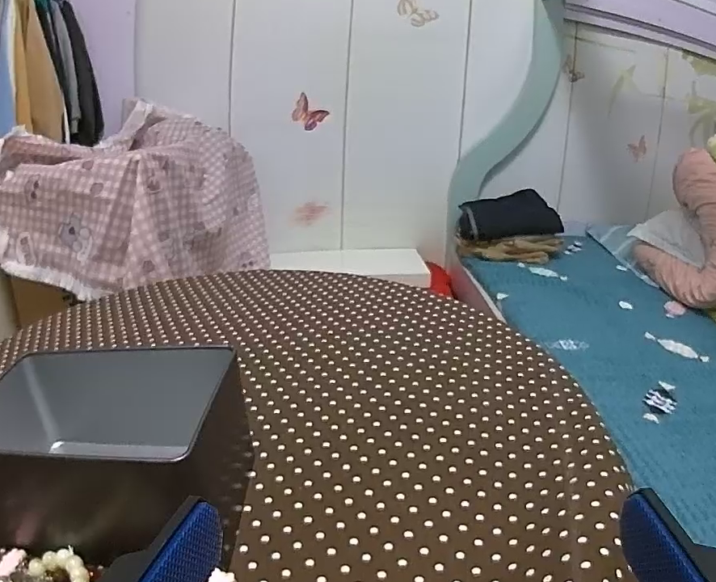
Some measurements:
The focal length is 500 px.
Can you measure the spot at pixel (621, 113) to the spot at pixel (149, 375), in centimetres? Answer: That's roughly 192.4 centimetres.
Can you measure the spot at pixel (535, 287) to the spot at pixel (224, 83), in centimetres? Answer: That's roughly 123.4 centimetres.
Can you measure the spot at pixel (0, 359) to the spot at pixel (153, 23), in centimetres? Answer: That's roughly 154.4 centimetres.
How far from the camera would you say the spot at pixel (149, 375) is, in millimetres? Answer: Roughly 262 millimetres from the viewpoint.
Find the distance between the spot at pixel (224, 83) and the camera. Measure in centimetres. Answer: I'd estimate 160.9 centimetres.
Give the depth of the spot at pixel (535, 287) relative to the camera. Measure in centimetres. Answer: The camera is 133.4 centimetres from the spot at pixel (535, 287).
